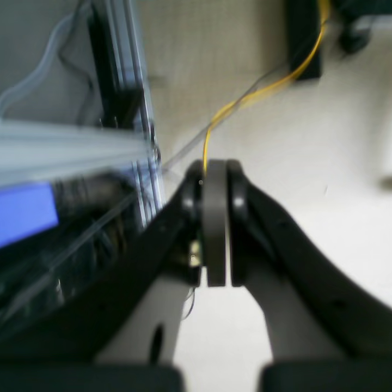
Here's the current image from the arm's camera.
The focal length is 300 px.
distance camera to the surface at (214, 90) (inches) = 23
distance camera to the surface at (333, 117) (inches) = 22
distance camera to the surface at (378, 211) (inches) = 23
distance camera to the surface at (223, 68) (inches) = 22
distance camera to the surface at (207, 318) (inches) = 26
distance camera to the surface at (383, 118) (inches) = 22
